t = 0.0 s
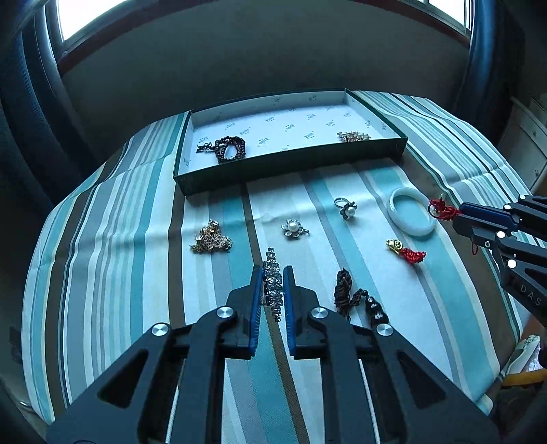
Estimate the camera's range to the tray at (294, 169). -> 26.6 cm
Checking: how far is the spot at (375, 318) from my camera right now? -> 14.5 cm
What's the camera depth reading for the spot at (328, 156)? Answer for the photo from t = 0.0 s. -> 25.7 cm
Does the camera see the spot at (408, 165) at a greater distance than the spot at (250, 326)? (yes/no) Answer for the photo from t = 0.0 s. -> yes
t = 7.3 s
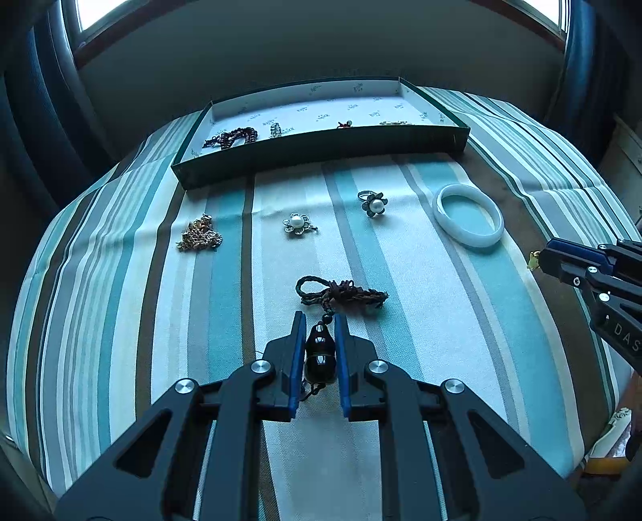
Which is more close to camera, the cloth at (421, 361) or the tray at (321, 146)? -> the cloth
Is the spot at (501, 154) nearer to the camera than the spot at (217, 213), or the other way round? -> the spot at (217, 213)
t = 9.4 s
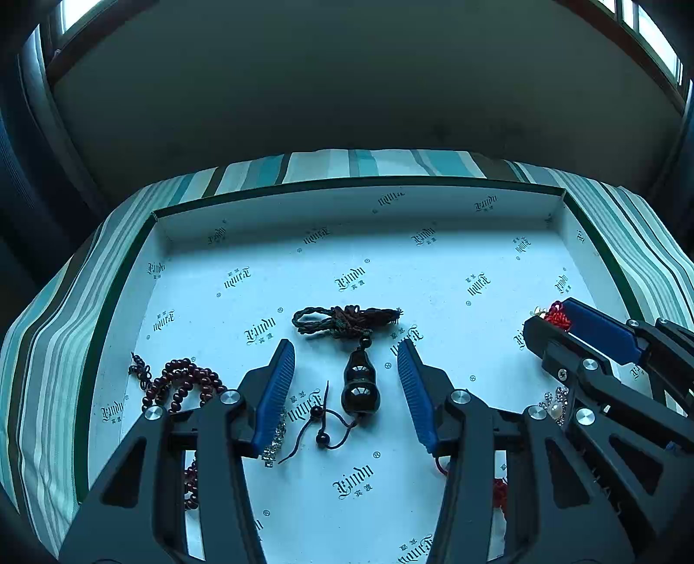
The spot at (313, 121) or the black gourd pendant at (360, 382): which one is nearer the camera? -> the black gourd pendant at (360, 382)
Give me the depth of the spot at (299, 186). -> 16.4 cm
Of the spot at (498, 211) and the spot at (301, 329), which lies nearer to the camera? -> the spot at (301, 329)
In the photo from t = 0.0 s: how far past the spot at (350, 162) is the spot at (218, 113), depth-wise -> 9.8 cm
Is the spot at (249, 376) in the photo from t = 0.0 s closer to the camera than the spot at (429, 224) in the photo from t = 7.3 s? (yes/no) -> yes
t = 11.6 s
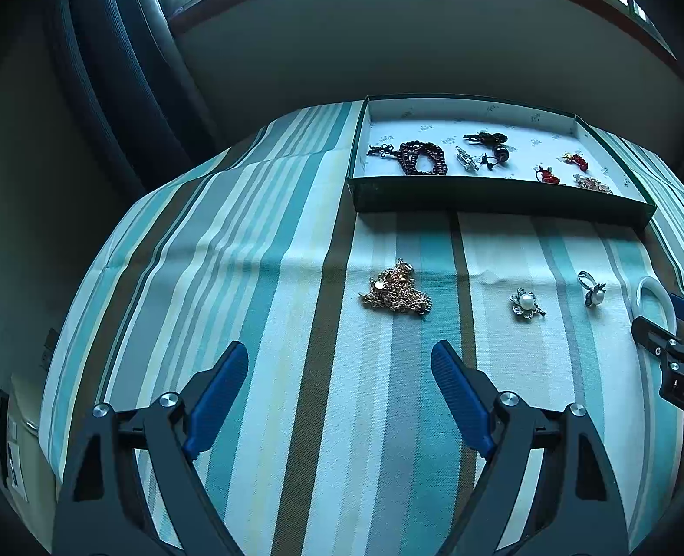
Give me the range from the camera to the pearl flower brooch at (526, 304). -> 13.8 cm
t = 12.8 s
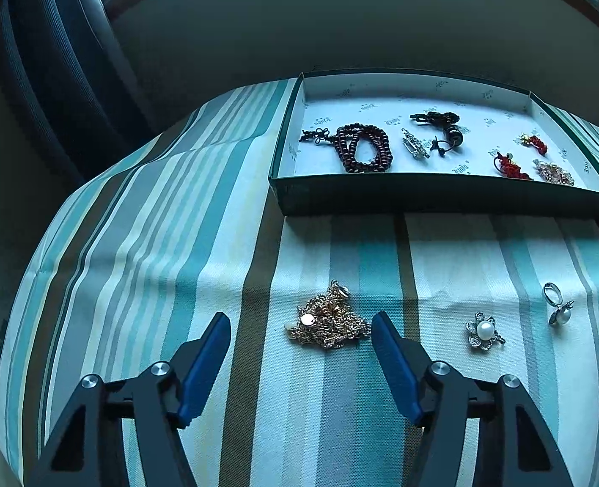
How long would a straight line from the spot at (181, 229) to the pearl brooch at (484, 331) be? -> 22.5 cm
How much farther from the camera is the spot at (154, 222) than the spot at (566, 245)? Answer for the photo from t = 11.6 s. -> 14.1 cm
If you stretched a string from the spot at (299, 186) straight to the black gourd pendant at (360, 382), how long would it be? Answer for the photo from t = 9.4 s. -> 12.4 cm
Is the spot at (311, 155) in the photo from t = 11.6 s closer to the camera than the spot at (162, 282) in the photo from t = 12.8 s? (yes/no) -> no
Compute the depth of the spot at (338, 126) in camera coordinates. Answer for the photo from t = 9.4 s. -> 47.3 cm
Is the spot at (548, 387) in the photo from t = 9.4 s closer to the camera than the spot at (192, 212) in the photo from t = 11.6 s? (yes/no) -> yes
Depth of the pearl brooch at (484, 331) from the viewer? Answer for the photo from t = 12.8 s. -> 10.6 cm
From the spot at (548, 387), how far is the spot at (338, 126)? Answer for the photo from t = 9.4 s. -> 53.5 cm
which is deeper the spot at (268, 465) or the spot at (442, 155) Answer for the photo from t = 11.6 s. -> the spot at (442, 155)
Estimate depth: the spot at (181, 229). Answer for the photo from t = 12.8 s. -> 20.0 cm
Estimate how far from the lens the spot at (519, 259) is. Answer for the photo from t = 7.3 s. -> 15.9 cm
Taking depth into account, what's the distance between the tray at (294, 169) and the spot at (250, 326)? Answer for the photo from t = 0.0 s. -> 22.2 cm
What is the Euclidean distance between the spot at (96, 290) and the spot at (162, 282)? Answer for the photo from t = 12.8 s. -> 8.6 cm
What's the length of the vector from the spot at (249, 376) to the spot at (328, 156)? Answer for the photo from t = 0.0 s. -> 26.0 cm
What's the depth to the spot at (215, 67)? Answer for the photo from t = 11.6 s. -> 54.0 cm
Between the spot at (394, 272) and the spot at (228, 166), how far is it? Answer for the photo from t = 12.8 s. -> 18.1 cm
